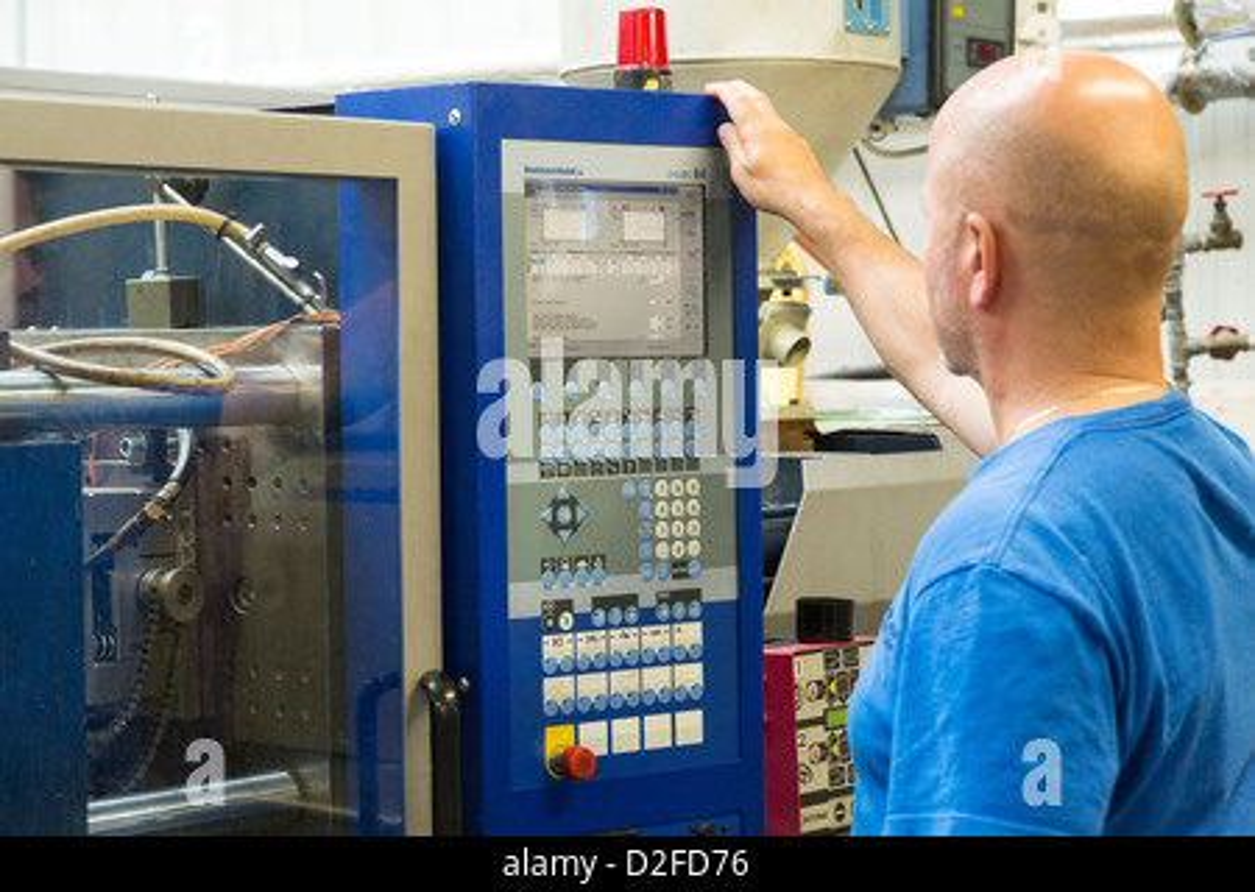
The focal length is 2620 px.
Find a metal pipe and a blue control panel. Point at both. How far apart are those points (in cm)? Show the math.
Metal pipe: at (193, 812), depth ~ 295.8 cm
Blue control panel: at (595, 458), depth ~ 300.4 cm
Gap across the image ~ 60.3 cm
Depth gap = 300.4 - 295.8 = 4.6 cm
Straight-line distance = sqrt(gap across the image**2 + depth gap**2) = sqrt(60.3**2 + 4.6**2) = 60.5 cm
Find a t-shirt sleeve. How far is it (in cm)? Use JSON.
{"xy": [999, 712], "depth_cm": 232.0}
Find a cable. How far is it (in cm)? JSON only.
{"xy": [129, 374], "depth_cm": 291.3}
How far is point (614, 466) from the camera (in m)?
3.020
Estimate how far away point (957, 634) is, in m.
2.347
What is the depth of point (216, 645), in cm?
303.3
